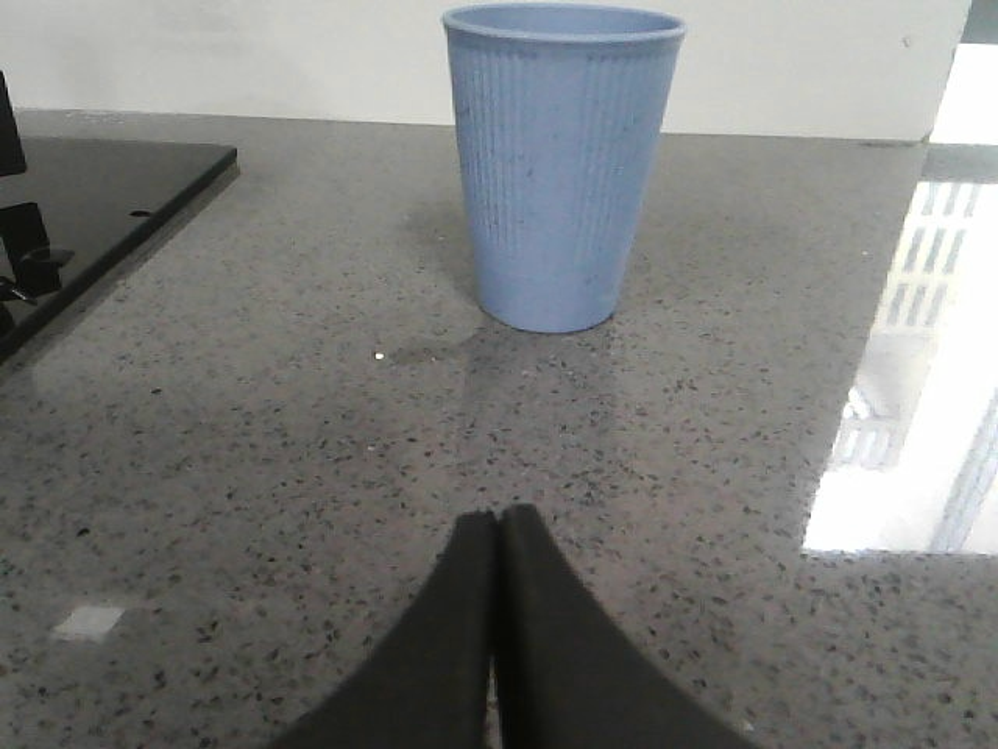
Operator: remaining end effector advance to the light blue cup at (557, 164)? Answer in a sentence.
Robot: Depth-wise, along the approach, the light blue cup at (557, 164) lies in front of the fingers by 15.1 centimetres.
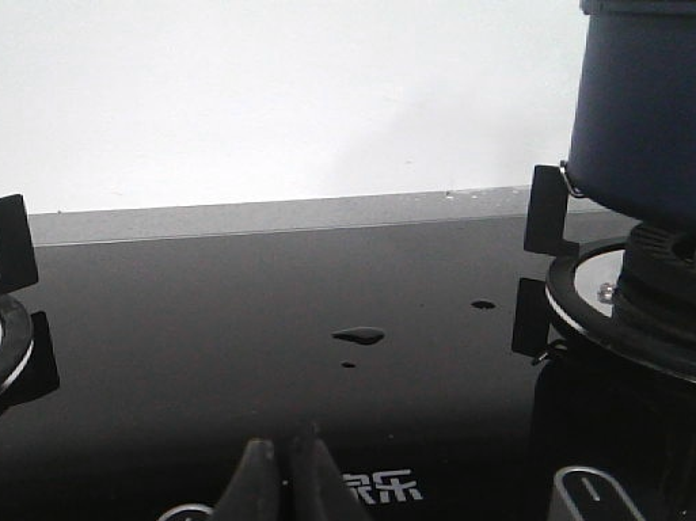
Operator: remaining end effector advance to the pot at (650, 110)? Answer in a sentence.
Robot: Depth-wise, along the approach, the pot at (650, 110) lies in front of the fingers by 17.5 centimetres.
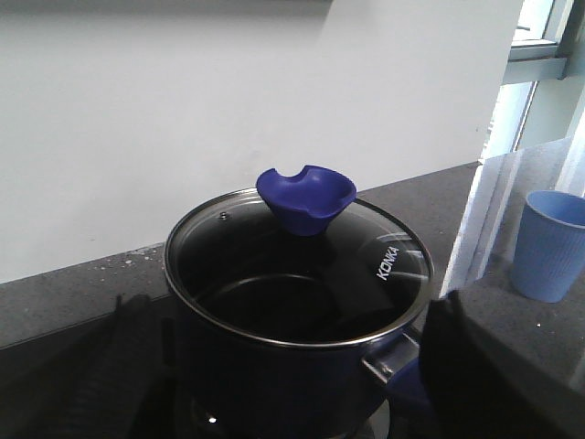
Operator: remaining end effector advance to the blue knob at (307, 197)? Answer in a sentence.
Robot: Depth-wise, along the approach, the blue knob at (307, 197) lies in front of the fingers by 16.4 centimetres.
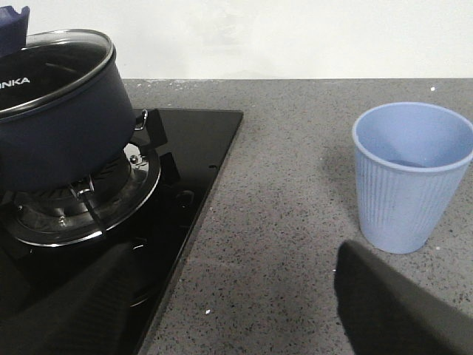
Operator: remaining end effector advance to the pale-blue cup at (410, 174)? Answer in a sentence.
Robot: Depth-wise, along the approach, the pale-blue cup at (410, 174) lies in front of the fingers by 11.4 centimetres.
